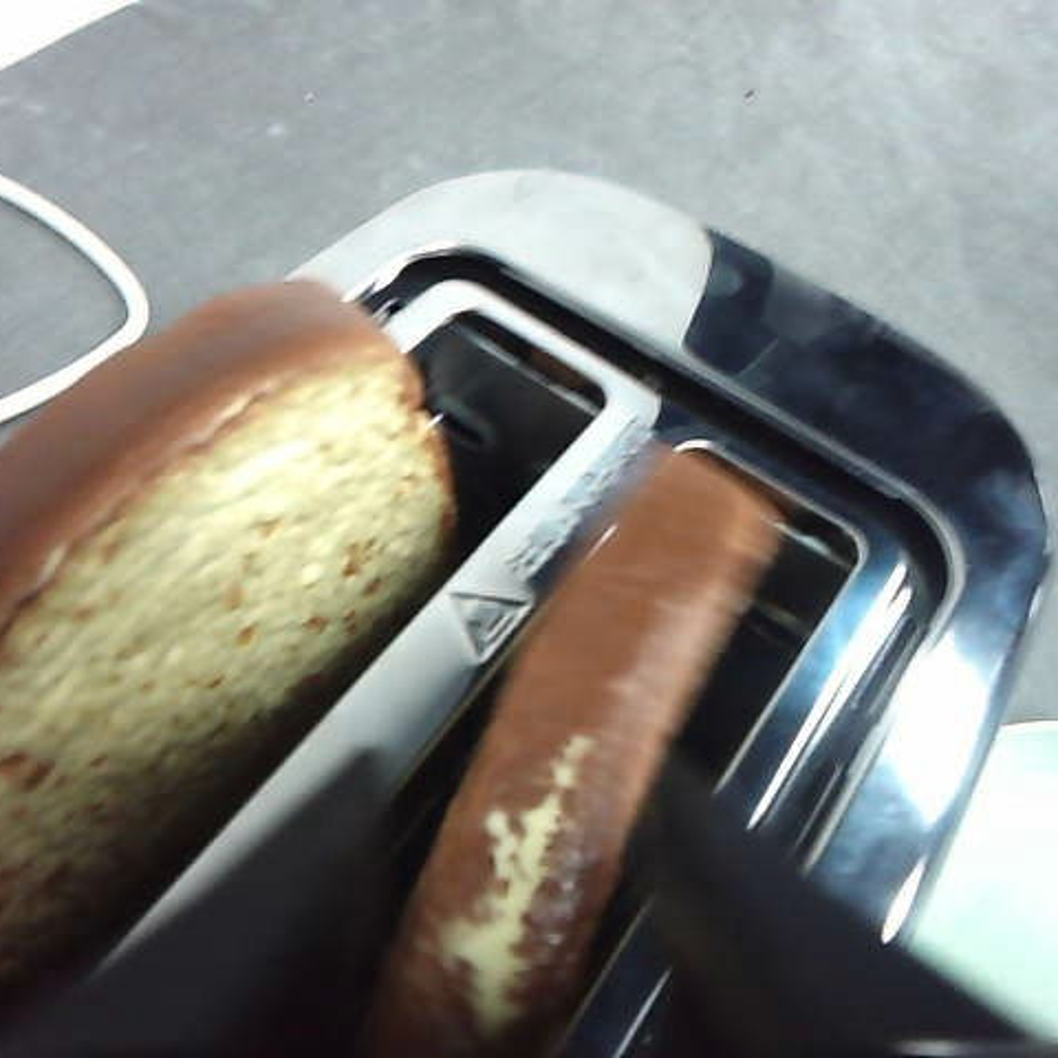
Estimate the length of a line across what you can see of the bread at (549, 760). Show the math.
True size ~ 1.9 cm
Opposite edges: (483, 731), (644, 803)
Size in pixels = sqrt((644 - 483)**2 + (803 - 731)**2) = 176 px
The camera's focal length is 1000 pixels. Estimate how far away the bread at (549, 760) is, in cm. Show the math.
Distance from the camera = focal length * true size / size in pixels = 1000 * 1.9 / 176 = 10.8 cm
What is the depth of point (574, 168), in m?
0.513
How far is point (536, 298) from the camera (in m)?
0.199
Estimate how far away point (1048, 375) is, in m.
0.462
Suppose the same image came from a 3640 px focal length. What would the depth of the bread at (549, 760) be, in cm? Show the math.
Distance from the camera = focal length * true size / size in pixels = 3640 * 1.9 / 176 = 39.3 cm
